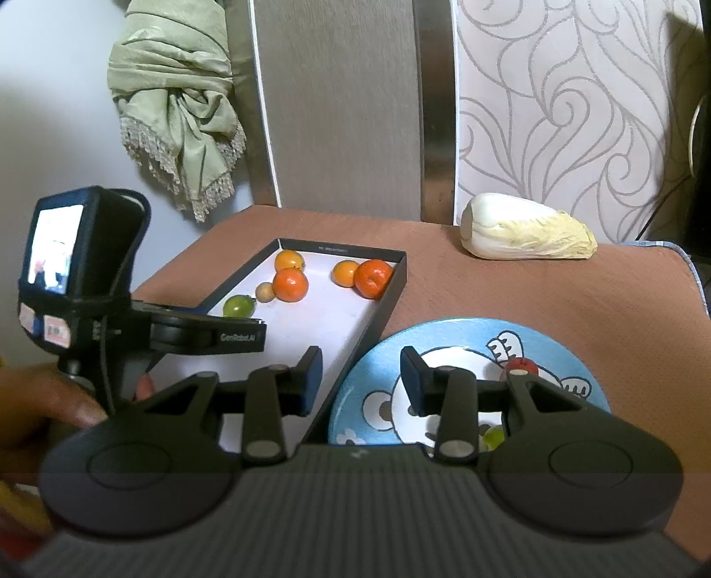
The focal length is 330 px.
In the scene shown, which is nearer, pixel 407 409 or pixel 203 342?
pixel 203 342

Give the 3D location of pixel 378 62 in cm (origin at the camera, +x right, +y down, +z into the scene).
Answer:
(2.9, -32.6, 43.5)

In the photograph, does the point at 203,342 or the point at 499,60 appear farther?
the point at 499,60

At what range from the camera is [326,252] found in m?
0.401

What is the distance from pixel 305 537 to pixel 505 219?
0.394 meters

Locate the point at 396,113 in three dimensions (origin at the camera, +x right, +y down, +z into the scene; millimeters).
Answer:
(57, -251, 475)

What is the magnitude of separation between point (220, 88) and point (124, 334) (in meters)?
0.508

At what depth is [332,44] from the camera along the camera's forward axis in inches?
17.17

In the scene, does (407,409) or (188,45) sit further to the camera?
(188,45)

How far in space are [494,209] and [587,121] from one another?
0.293 metres

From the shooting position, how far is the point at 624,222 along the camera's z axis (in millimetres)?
483

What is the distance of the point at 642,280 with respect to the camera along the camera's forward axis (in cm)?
34.0

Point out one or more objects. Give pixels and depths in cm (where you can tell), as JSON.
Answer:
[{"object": "red fruit", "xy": [520, 366]}, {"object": "napa cabbage", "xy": [527, 228], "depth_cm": 36.7}, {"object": "blue cartoon plate", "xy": [447, 333], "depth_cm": 27.3}]

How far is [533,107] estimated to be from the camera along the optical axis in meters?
0.444

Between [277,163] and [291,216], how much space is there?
11.2 cm

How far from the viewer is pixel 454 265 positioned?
40.5cm

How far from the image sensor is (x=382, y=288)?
34.1cm

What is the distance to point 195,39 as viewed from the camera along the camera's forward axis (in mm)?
388
